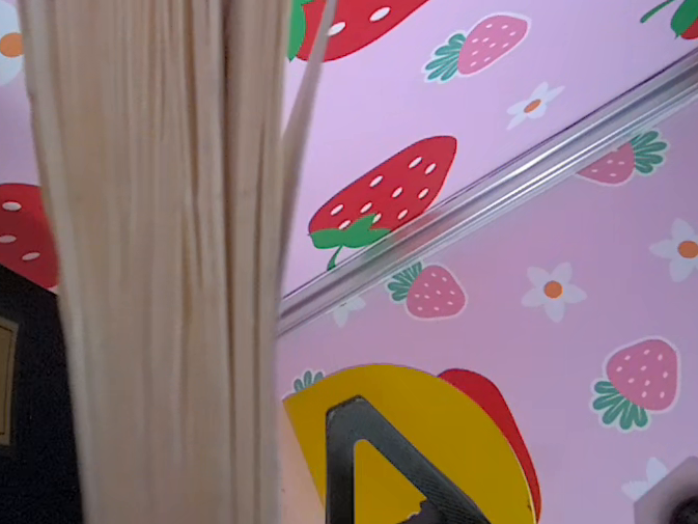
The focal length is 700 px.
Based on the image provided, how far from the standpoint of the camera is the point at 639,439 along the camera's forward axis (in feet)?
2.538

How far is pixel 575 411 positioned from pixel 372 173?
31.5 centimetres

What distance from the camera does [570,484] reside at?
0.778 metres

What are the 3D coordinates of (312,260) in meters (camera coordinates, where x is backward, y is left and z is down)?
(-0.844, 0.051, 0.000)

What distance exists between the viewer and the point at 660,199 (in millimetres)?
832

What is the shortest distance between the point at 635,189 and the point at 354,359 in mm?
358

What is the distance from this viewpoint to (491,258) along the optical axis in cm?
86.5

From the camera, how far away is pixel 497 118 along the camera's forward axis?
0.763 metres

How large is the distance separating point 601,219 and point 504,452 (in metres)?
0.415

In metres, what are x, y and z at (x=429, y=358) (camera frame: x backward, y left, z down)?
(-0.851, -0.084, 0.105)

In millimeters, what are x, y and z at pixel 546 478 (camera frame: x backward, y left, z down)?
(-787, -193, 209)

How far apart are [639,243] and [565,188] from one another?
0.307 feet

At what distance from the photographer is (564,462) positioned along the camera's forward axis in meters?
0.787

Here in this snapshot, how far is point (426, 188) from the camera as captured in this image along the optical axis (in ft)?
2.698

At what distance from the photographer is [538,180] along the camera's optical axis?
860 mm

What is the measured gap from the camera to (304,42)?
52.0 cm
